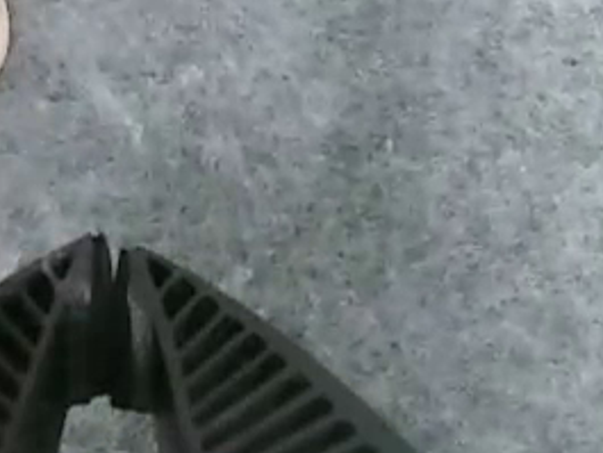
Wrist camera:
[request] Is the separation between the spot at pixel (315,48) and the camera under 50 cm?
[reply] yes
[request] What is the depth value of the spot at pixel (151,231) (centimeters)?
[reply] 18 cm.
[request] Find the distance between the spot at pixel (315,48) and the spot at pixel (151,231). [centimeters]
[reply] Estimated: 5 cm.
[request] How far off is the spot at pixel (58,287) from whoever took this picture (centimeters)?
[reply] Its depth is about 12 cm.
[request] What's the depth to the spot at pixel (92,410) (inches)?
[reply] It's about 7 in away.
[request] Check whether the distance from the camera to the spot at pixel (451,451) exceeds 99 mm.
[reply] yes
